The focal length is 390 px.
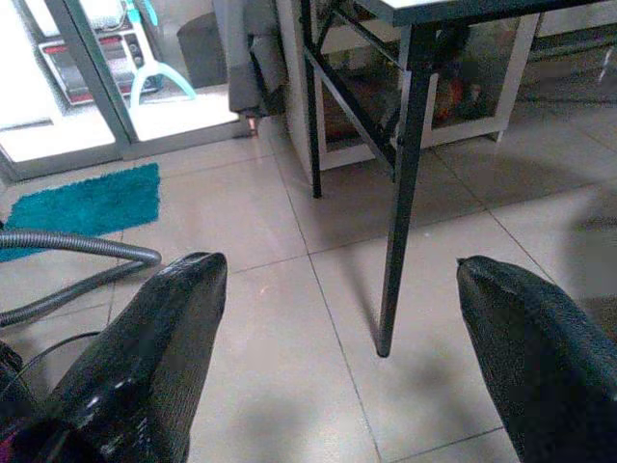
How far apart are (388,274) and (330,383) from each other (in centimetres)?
30.4

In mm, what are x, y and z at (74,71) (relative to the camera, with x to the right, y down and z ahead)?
(-776, -535, 1283)

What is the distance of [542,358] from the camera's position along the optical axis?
68 mm

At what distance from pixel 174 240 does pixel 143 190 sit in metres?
0.30

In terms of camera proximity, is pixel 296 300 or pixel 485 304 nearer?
pixel 485 304

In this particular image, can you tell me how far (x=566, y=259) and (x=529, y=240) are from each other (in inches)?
3.81

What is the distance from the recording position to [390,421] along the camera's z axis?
0.79 metres

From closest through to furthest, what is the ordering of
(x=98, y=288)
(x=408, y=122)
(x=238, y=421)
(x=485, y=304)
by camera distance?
(x=485, y=304) → (x=408, y=122) → (x=238, y=421) → (x=98, y=288)

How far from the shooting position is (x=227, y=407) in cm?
83.2

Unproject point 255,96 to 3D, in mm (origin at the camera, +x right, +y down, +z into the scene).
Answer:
(-179, -446, 1274)

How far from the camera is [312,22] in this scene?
0.96 m

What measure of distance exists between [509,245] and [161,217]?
1.03m

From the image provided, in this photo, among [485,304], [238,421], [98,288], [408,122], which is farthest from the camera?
[98,288]

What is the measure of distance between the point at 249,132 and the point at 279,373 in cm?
97.5

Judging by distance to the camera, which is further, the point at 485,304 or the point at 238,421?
the point at 238,421

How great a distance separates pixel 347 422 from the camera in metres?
0.79

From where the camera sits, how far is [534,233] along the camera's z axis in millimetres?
1067

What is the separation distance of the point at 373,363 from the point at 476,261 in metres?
0.82

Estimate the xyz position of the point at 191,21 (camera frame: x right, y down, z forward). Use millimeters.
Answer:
(-389, -691, 1267)

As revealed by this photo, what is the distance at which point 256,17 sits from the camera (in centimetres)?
112.7

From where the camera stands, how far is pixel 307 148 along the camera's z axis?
3.988 feet

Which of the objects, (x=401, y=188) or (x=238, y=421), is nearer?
(x=401, y=188)

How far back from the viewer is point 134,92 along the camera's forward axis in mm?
1358
